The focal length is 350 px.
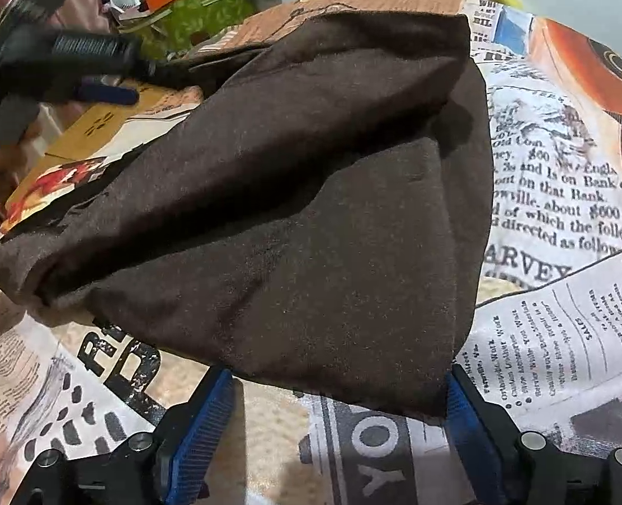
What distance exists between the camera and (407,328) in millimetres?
102

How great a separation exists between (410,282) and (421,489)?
0.220 ft

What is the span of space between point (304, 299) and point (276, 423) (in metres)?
0.044

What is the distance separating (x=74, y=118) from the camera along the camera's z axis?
124.8 cm

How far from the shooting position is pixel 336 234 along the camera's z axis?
12.1 centimetres

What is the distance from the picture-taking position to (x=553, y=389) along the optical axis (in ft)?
0.281

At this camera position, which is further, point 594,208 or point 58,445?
point 594,208

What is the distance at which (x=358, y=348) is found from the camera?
4.09 inches

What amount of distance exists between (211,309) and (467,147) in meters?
0.125

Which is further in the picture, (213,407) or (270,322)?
(270,322)

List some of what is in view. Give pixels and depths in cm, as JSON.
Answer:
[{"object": "dark brown garment", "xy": [286, 219], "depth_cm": 13.1}, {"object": "newspaper-print cloth", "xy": [621, 308], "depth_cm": 9.0}]

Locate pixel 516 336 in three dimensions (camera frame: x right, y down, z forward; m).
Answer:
(0.070, 0.027, 0.100)

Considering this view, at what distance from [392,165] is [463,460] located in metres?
0.104

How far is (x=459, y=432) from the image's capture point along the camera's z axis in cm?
8.2

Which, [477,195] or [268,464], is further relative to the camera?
[477,195]

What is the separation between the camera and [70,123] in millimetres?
1240

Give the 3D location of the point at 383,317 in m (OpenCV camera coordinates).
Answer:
(0.023, 0.020, 0.105)

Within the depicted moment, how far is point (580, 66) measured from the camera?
0.292m
